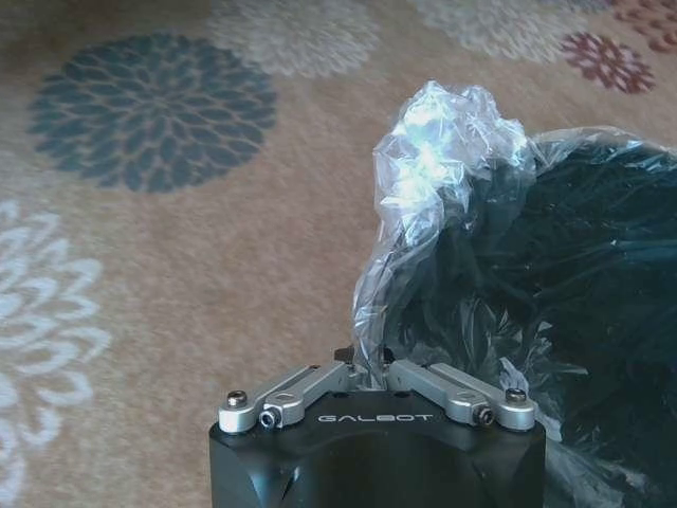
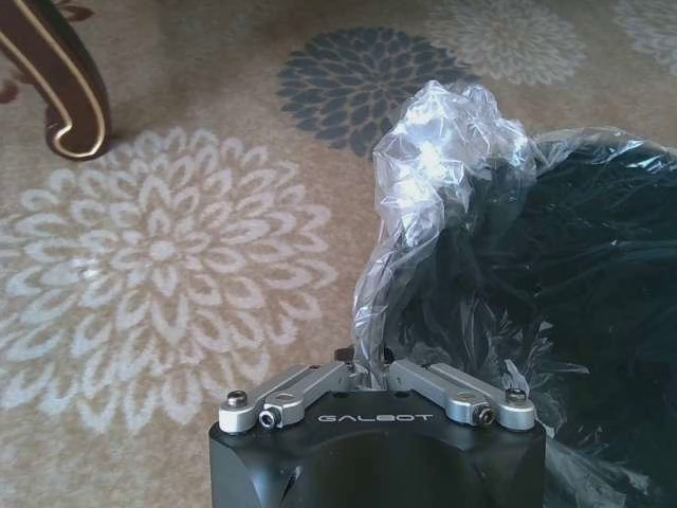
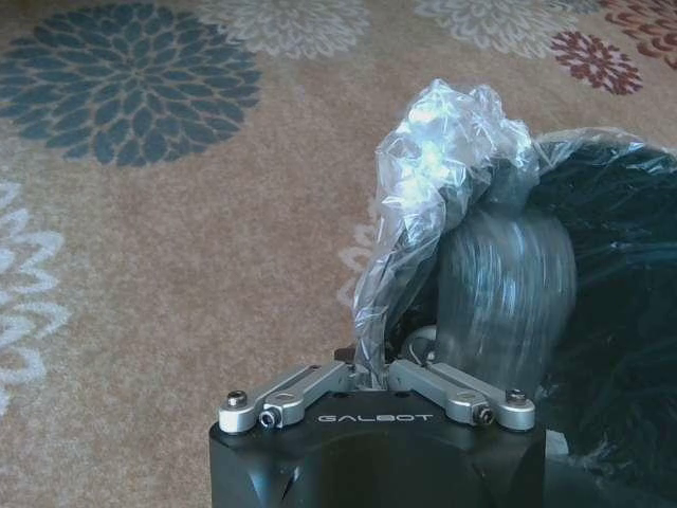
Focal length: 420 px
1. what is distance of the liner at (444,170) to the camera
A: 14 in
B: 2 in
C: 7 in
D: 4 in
C
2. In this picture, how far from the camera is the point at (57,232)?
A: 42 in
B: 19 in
B
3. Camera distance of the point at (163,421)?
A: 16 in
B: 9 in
A
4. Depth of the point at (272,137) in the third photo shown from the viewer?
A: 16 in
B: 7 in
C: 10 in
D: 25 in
D
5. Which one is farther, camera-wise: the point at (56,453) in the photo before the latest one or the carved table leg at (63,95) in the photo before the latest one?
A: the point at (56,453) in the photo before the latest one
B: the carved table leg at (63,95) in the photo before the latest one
B
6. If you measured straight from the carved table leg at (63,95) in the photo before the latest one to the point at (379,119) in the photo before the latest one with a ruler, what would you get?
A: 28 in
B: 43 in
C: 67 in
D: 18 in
D
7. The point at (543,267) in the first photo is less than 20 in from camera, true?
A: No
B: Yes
B
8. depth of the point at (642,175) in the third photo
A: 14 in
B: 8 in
B
